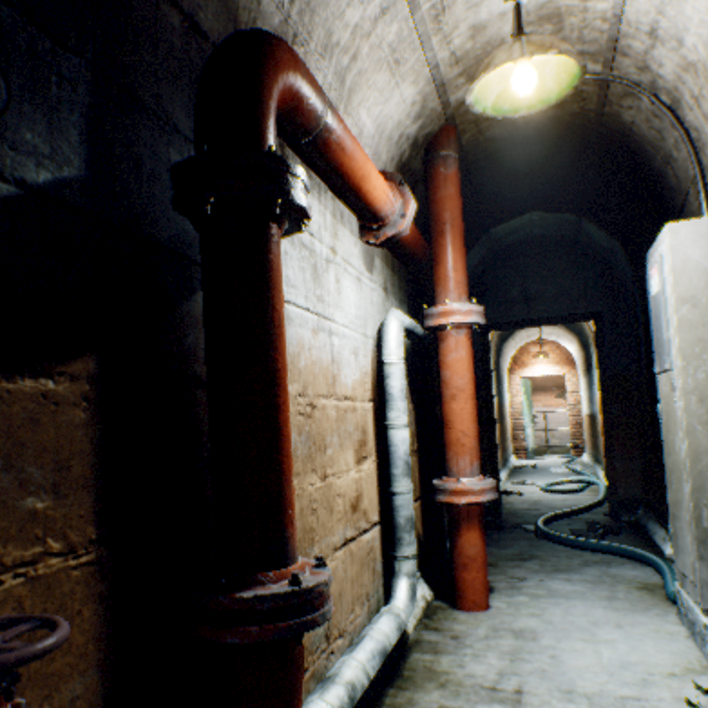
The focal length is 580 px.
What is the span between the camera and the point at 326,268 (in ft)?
8.41

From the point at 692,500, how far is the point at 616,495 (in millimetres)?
3751

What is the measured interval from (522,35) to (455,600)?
294 centimetres

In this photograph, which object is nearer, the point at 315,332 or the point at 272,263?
the point at 272,263

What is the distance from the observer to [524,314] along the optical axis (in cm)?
667

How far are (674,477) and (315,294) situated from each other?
6.61 feet

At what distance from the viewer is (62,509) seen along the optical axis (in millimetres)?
1006

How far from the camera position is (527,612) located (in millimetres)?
3326

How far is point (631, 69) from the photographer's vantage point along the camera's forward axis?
324cm

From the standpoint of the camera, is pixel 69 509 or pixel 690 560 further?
pixel 690 560

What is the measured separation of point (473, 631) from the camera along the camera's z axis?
3.06 metres

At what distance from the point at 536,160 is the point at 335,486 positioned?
3.37m

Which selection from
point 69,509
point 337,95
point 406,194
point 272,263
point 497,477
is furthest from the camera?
point 497,477

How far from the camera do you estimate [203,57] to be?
1688 millimetres

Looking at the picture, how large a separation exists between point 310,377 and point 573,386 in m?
13.9

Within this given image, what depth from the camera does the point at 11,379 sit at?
0.94 metres

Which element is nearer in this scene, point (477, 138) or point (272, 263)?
point (272, 263)

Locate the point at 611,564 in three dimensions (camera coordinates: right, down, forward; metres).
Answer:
(1.90, 1.58, 4.36)

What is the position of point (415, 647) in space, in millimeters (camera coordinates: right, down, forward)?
(307, 1495, 2854)

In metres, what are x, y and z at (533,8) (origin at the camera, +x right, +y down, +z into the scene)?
(0.84, -1.63, 2.98)

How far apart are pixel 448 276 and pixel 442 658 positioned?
2.13 metres

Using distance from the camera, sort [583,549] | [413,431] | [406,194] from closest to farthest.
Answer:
[406,194], [413,431], [583,549]

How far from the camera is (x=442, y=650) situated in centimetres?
280
